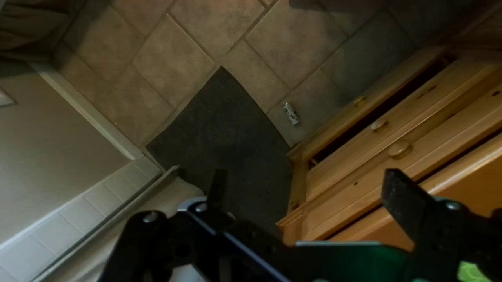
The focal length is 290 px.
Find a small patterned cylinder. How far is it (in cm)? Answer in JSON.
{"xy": [291, 114], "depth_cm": 135.3}
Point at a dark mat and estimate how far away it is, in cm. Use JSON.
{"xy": [235, 133], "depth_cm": 145.5}
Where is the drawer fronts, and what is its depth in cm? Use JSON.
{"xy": [431, 134], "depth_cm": 57.1}
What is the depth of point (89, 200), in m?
1.15
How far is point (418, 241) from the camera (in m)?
0.09
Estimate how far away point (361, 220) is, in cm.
49.1
